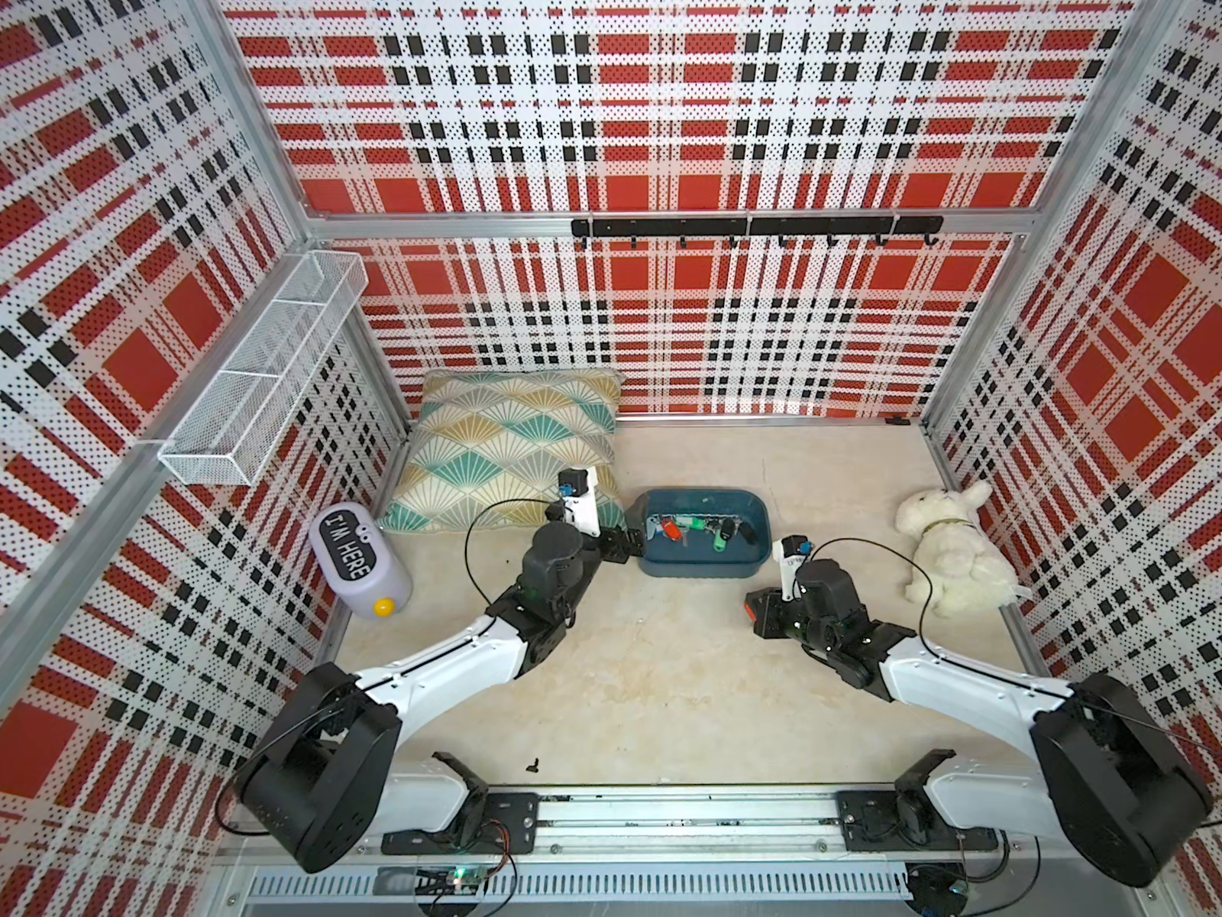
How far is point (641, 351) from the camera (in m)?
1.16
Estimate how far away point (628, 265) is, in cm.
100.5
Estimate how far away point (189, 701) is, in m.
0.69
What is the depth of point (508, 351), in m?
1.16
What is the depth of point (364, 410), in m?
1.15
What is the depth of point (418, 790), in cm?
55.8
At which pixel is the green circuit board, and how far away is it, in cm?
(428, 881), 73.4 cm
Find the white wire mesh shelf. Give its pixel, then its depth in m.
(227, 429), 0.703 m
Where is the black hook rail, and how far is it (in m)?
(880, 227), 0.934 m
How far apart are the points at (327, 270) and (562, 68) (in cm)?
49.9
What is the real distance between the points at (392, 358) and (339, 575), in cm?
49.0
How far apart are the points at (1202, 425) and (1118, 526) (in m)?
0.18
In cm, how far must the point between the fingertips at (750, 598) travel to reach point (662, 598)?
15.9
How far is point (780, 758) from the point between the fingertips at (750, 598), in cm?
23.0
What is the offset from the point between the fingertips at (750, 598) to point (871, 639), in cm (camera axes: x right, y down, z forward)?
9.8, -0.4, -23.6
